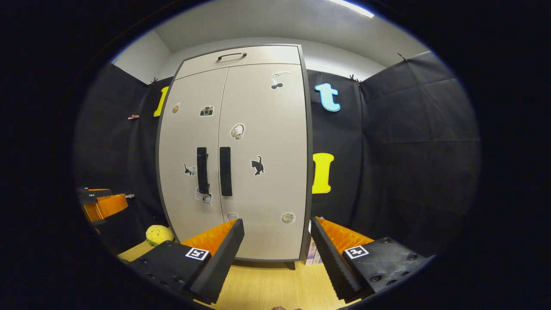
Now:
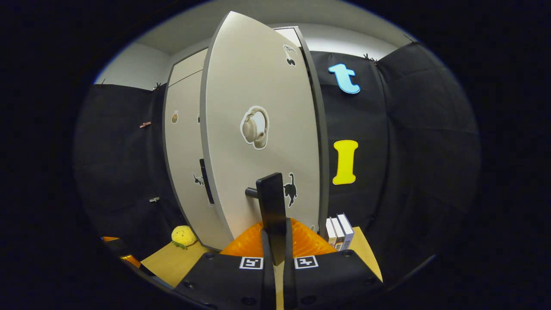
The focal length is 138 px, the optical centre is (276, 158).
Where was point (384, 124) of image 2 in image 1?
[359, 140]
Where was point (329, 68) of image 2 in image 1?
[316, 86]
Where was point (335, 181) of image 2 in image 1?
[312, 190]
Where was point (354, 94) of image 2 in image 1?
[334, 111]
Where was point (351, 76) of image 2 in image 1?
[334, 95]
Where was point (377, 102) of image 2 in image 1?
[355, 120]
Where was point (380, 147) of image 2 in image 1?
[354, 160]
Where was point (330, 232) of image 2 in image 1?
hidden
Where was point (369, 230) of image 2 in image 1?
hidden
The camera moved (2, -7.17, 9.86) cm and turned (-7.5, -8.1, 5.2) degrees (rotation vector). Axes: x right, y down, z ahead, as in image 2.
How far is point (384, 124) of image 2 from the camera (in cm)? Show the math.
In image 1: (359, 140)
Lens distortion: too large to triangulate
Estimated depth ≈ 64.3 cm
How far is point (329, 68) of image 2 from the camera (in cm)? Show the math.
In image 1: (316, 86)
Lens distortion: too large to triangulate
Estimated depth ≈ 65.5 cm
